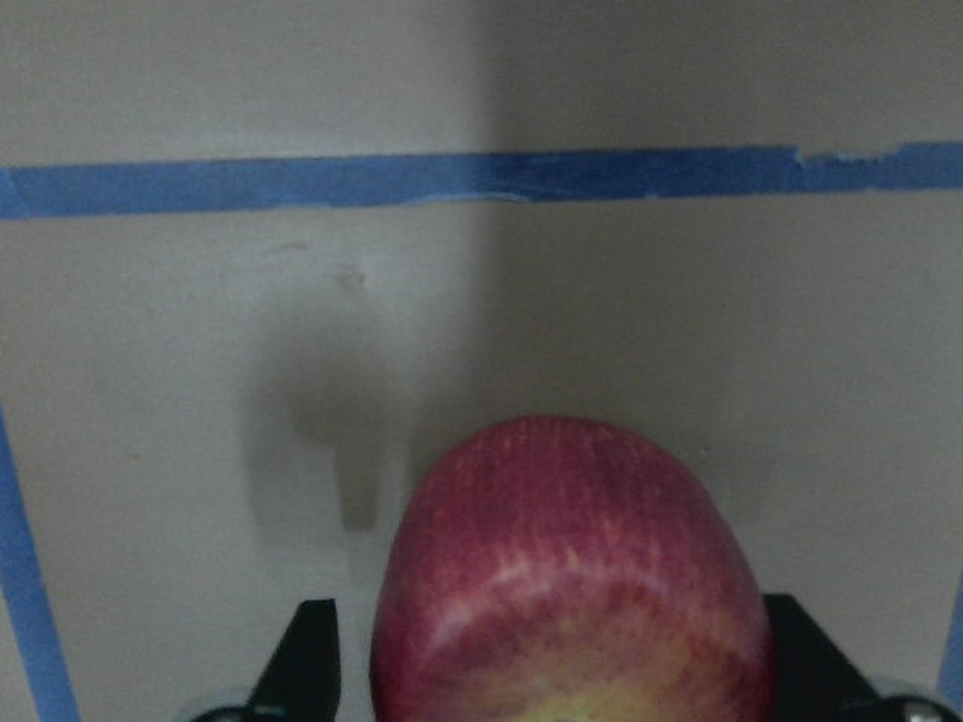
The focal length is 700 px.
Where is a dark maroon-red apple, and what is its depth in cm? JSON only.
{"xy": [569, 582], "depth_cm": 12.0}
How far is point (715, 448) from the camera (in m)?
0.167
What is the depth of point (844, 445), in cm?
17.0
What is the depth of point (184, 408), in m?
0.153
